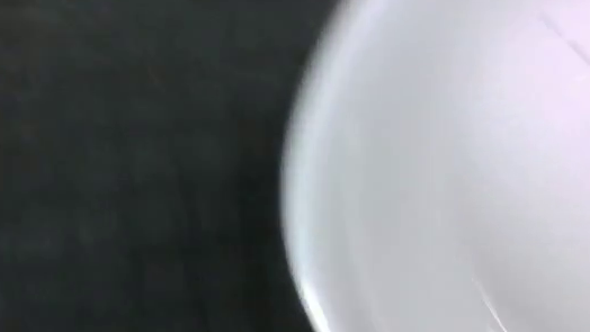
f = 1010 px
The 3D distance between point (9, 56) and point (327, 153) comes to 61 mm.
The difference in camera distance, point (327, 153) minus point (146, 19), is -27 mm.
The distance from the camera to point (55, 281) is 176 mm.
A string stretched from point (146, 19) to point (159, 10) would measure 3 mm.
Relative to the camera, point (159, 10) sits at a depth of 178 mm.
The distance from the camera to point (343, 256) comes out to 157 mm.
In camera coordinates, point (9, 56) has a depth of 173 mm.
